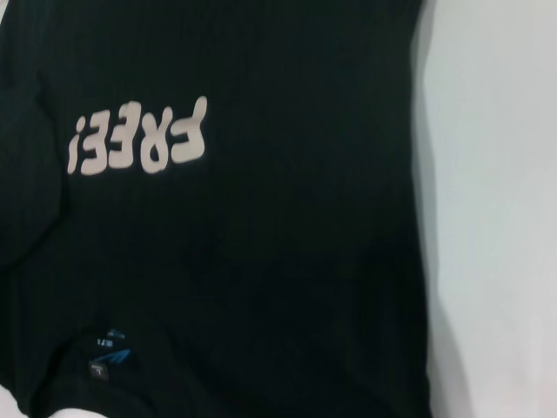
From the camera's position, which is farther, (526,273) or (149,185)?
(149,185)

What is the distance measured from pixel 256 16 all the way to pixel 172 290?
195 millimetres

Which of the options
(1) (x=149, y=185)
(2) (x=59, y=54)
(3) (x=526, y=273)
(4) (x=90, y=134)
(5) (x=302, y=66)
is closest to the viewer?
(3) (x=526, y=273)

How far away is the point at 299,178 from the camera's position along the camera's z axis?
0.312 m

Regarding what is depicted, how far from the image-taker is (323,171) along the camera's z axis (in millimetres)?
303

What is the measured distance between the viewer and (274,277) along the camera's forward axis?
0.311m

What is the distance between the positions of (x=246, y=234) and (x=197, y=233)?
44 mm

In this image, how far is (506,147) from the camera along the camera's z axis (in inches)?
9.66

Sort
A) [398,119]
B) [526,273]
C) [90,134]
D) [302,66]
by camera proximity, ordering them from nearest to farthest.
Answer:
[526,273], [398,119], [302,66], [90,134]

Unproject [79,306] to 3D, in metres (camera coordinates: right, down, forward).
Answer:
(-0.163, 0.077, 0.425)

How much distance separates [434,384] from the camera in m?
0.250

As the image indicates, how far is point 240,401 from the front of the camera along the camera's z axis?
308 mm

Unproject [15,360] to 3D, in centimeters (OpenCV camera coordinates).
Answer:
(-23.6, 13.2, 46.8)

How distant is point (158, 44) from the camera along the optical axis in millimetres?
427

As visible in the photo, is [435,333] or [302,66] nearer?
[435,333]

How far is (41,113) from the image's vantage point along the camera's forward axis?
0.520 metres

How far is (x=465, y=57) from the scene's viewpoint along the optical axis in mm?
265

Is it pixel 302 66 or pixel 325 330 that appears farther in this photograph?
pixel 302 66

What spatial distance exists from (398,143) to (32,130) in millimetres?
396

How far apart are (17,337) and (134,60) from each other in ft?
0.870

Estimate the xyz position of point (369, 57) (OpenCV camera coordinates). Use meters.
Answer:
(0.048, -0.085, 0.296)

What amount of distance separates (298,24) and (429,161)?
0.131 meters

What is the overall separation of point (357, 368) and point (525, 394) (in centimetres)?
7.8
